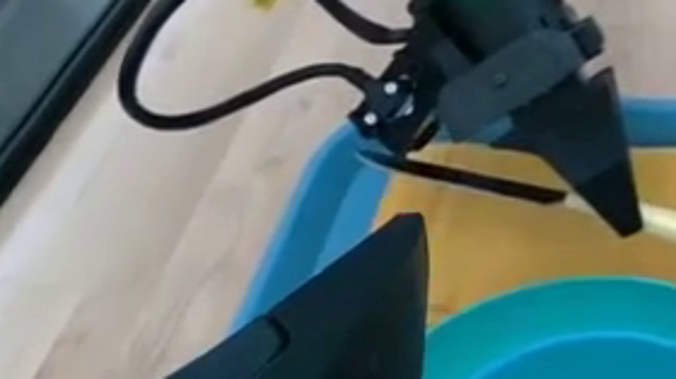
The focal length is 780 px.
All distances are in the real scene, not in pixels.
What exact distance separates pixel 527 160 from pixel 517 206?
0.031 meters

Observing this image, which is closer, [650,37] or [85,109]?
[650,37]

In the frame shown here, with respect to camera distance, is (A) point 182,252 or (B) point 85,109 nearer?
(A) point 182,252

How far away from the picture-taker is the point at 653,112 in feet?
1.353

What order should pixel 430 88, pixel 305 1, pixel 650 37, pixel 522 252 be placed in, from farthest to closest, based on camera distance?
1. pixel 305 1
2. pixel 650 37
3. pixel 522 252
4. pixel 430 88

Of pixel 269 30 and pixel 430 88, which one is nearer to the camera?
pixel 430 88

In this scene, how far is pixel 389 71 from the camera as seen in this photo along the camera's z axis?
363 mm

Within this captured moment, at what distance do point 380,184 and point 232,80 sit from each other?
0.171m

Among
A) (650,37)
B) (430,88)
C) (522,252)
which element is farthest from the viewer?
(650,37)

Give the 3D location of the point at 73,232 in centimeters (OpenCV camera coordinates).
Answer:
(-16.7, 2.6, 55.2)

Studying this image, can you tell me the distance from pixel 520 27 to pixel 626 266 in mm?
137

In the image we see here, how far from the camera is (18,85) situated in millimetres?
2335

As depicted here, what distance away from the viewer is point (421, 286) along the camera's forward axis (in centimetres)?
10.0

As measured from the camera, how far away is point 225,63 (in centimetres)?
60.6

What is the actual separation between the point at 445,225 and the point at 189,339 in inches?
6.06

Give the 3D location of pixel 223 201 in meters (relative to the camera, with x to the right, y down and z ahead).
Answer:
(-0.069, 0.006, 0.519)

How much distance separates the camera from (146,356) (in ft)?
1.538

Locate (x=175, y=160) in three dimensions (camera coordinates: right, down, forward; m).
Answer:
(-0.107, -0.021, 0.560)

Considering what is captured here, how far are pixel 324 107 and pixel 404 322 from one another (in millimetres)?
452

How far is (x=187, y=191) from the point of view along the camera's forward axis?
53.7cm

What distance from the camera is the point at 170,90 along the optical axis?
2.003 feet

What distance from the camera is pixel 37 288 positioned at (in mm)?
533

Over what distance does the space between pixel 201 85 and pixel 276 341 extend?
0.544m
